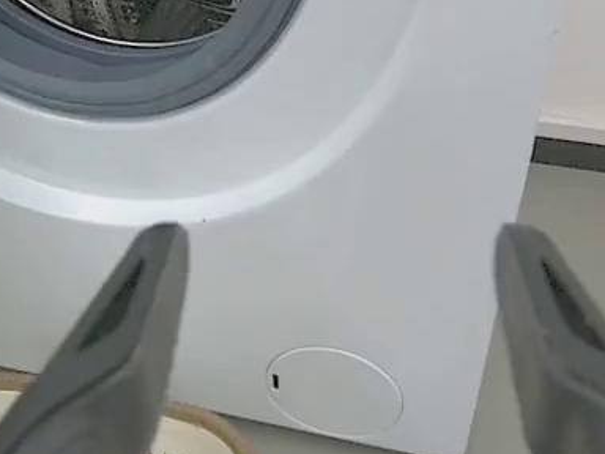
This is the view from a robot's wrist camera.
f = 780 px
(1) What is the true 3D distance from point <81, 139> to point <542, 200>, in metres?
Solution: 0.624 m
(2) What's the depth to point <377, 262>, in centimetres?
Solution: 52.7 cm
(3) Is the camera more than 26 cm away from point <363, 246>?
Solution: yes
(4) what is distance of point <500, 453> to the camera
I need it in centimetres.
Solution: 68.7 cm
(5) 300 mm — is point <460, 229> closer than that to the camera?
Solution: no
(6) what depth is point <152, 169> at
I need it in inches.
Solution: 21.6 in
